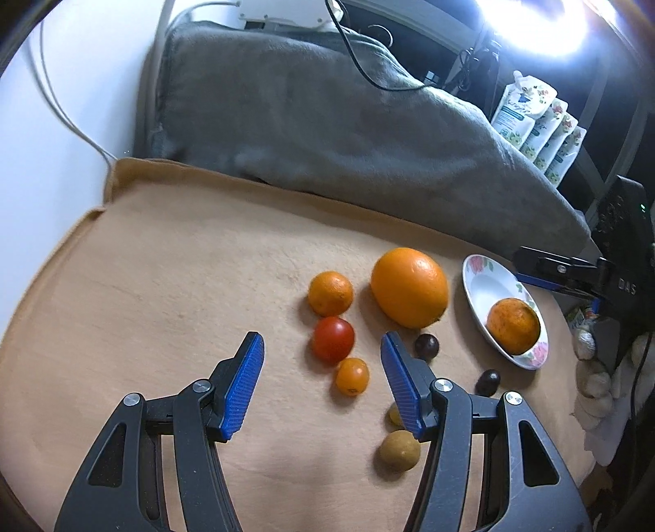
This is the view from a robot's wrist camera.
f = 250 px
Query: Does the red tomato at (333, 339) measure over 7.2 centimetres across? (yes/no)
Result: No
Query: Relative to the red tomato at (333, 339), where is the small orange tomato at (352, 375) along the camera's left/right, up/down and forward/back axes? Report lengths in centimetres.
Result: Right by 1 centimetre / down by 2 centimetres / back by 1 centimetre
